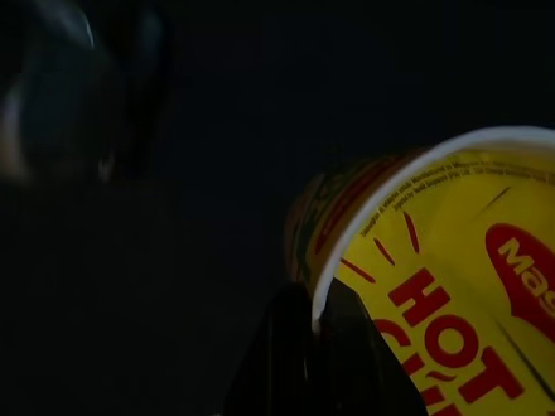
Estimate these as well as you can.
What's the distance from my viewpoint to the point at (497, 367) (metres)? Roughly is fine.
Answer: 0.12m from the camera.
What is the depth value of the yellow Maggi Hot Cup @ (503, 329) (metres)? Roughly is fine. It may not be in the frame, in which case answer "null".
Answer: Maybe 0.13m.
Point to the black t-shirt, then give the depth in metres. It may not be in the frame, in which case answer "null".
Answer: null
